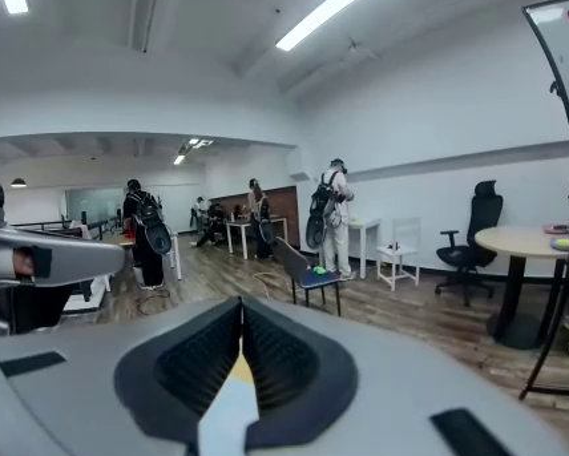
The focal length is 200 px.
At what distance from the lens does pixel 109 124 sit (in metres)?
1.651

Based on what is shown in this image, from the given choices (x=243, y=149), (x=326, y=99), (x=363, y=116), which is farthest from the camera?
(x=243, y=149)

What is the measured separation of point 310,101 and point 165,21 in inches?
111.94

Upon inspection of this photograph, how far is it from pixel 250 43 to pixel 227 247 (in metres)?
4.523

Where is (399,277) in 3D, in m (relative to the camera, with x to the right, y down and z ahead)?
(1.512, 0.663, 2.544)

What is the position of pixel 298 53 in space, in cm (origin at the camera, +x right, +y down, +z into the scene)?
(33.6, -268.2, 246.0)

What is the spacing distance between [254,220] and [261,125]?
181.2 cm

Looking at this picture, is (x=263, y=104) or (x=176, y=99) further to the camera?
(x=263, y=104)

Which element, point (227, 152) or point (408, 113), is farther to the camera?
point (227, 152)

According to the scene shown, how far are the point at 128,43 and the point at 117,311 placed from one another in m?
3.557

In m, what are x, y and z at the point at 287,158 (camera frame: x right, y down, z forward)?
(0.096, -1.400, 3.933)

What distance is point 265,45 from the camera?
220.3 cm

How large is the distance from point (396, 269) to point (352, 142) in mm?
2088

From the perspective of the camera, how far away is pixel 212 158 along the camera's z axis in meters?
6.464

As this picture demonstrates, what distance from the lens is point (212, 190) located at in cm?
670.5

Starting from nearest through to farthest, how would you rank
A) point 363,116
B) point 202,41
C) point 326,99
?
1. point 202,41
2. point 363,116
3. point 326,99

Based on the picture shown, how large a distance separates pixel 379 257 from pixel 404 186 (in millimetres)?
1085

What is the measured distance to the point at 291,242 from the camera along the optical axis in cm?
487.3

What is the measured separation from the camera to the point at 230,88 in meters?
2.681

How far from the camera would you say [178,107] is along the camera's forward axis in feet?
7.203

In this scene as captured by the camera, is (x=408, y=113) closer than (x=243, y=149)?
Yes

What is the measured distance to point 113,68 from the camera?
1508 mm

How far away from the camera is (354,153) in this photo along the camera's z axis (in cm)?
310.0
